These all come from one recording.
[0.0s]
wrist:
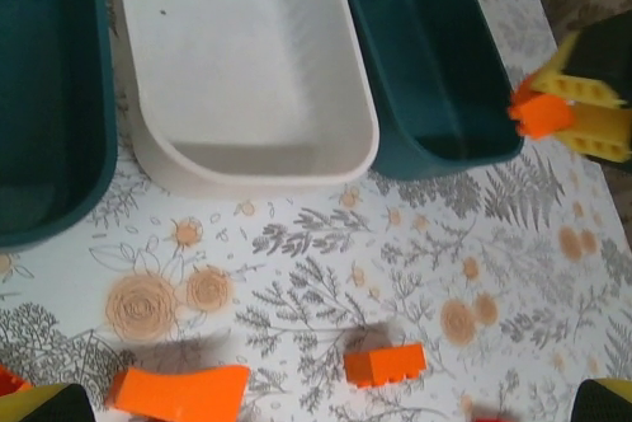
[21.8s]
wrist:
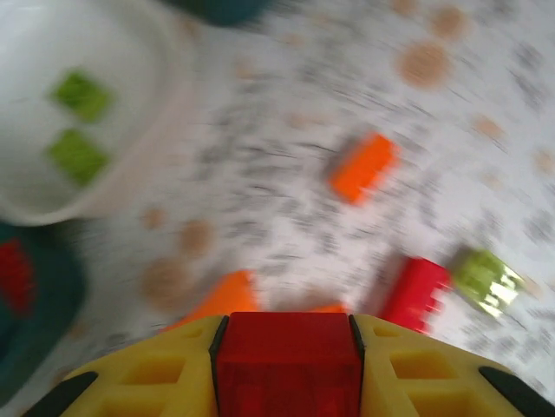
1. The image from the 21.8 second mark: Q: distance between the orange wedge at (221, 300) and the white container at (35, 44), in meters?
Best guess: 0.28 m.
